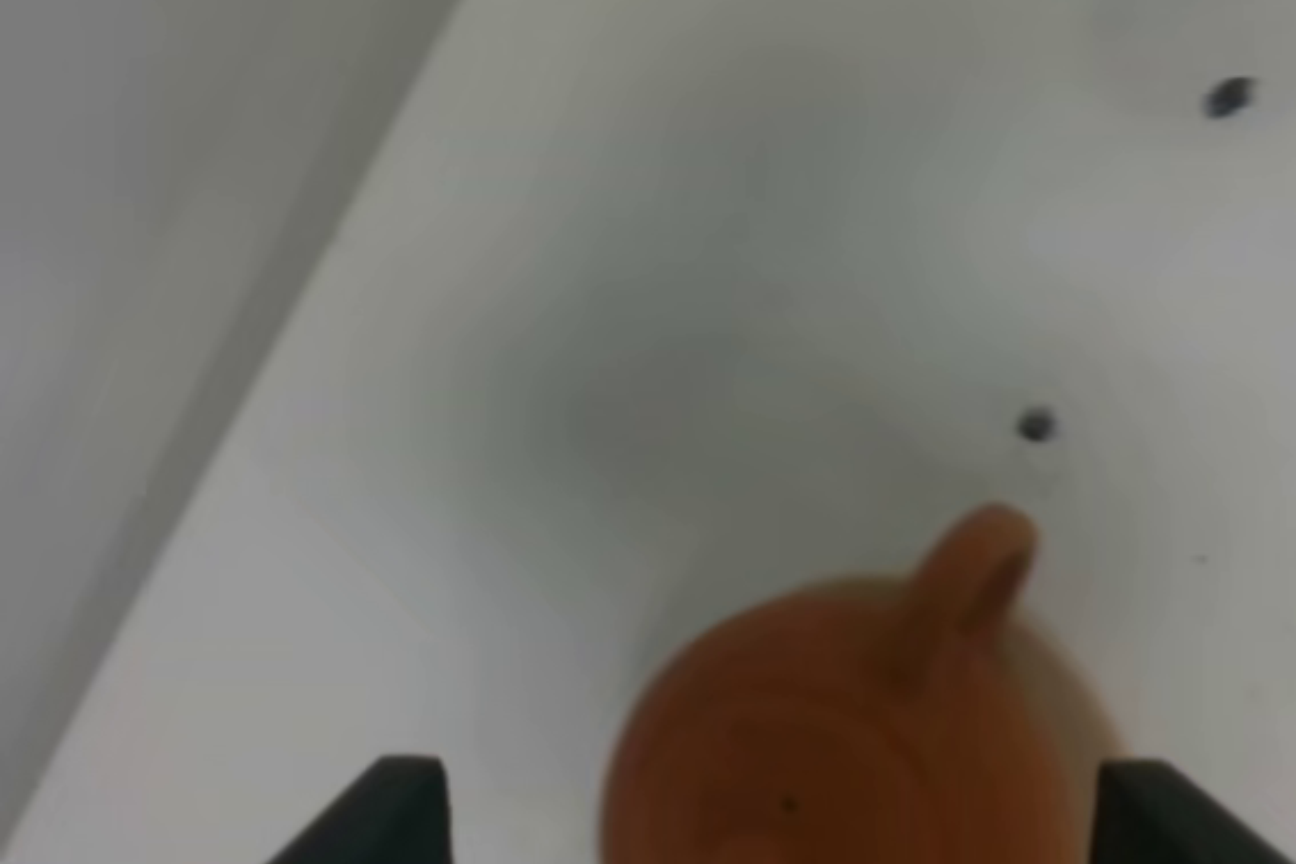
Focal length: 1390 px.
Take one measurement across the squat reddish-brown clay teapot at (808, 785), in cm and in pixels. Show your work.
Real span ≈ 8.4 cm
Edges: (606, 815), (1051, 750)
Span in the image = √((1051 − 606)² + (815 − 750)²) = 450 px
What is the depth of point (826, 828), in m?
0.230
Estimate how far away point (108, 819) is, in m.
0.392
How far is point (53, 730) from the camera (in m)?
0.416
